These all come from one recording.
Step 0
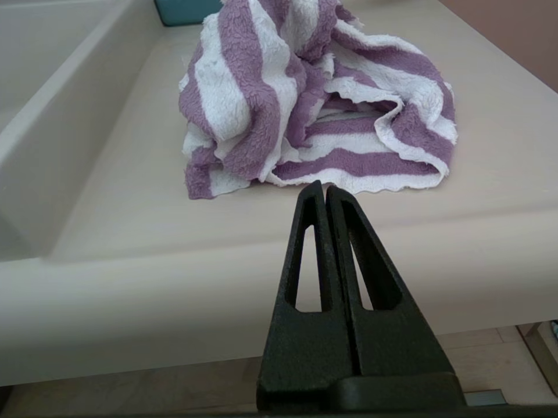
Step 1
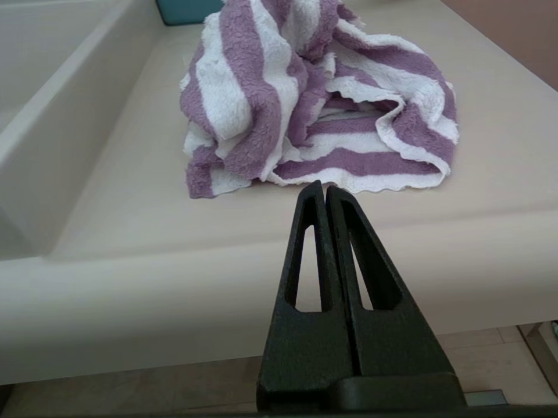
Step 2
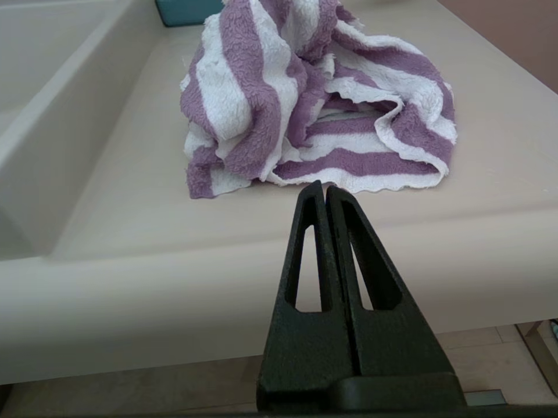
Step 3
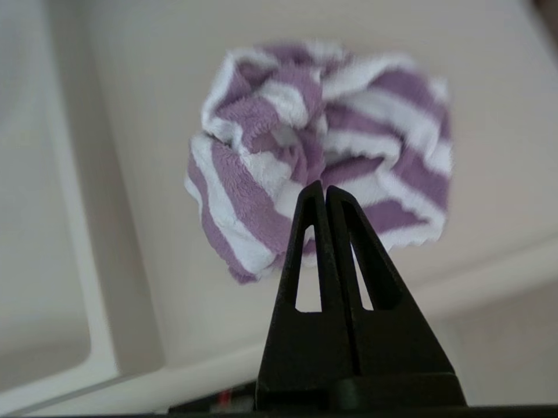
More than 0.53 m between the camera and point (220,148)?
no
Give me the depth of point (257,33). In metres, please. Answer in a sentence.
Its depth is about 0.350 m.
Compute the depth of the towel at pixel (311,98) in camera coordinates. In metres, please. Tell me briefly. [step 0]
0.256 m.
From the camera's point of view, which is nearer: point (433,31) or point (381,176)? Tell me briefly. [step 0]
Point (381,176), by the look of it.
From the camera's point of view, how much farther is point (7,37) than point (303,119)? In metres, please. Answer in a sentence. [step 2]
Depth difference is 0.187 m.
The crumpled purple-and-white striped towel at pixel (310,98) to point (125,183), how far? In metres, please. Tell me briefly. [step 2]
0.144 m
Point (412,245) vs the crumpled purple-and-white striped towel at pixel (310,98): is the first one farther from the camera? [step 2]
no
